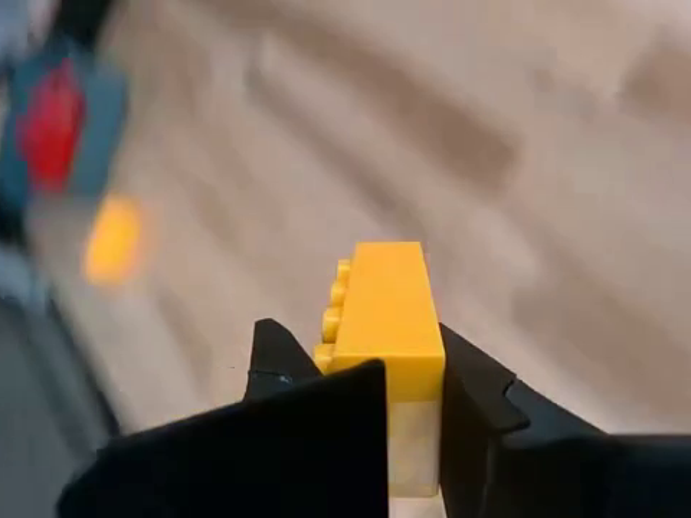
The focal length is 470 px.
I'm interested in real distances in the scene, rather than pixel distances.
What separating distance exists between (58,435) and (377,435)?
101.16 inches

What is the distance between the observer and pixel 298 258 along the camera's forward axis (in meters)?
0.345

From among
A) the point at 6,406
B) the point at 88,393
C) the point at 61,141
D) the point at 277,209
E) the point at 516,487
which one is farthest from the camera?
the point at 6,406

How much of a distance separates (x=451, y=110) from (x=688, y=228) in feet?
0.474

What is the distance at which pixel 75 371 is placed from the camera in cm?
50.4

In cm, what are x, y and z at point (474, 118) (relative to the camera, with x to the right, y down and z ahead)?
(7.7, -8.4, 27.4)

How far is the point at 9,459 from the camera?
7.941ft

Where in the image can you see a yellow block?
(387, 308)

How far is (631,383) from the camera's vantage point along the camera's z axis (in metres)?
0.221

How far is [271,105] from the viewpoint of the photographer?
0.368 m

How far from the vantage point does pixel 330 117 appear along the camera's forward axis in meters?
0.334

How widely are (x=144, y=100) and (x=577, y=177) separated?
0.401 m

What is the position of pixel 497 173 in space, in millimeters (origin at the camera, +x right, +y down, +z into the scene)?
(88, -50, 264)

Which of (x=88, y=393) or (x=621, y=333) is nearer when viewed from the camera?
(x=621, y=333)

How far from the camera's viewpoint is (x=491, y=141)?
0.876 ft

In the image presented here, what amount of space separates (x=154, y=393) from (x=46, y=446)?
226.5 cm

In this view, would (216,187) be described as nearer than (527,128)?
No

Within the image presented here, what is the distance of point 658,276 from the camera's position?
216mm
